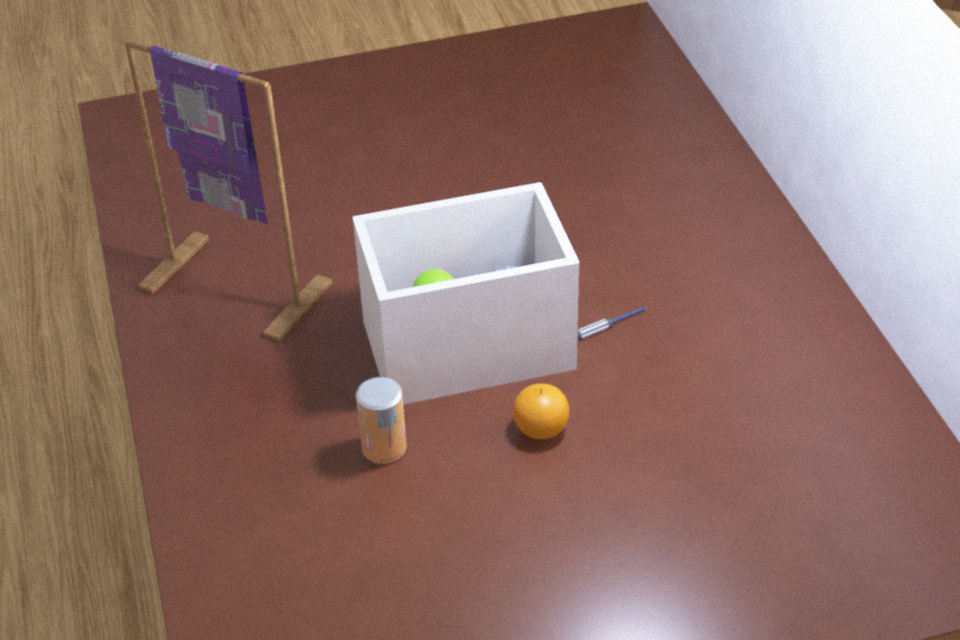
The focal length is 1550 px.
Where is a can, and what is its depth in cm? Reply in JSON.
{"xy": [381, 420], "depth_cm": 222.9}
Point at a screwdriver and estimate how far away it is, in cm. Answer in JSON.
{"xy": [601, 325], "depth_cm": 248.6}
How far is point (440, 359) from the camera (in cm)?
234.3
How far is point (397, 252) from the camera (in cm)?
242.9
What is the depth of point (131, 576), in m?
3.19
